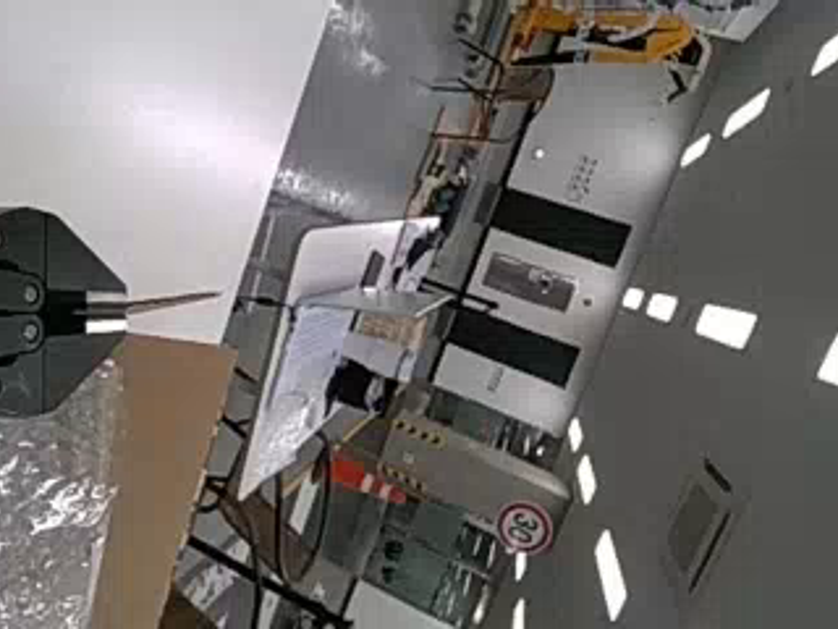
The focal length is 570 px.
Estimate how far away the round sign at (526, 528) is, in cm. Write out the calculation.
True size ≈ 41.9 cm
Opposite edges: (498, 528), (551, 528)
Size in pixels = 551 - 498 = 53 px
Depth = focal length × true size / size in pixels = 570 × 41.9 / 53 = 450.6 cm
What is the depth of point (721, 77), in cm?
870.3
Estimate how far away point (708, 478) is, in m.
3.848
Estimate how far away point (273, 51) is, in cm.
51.8
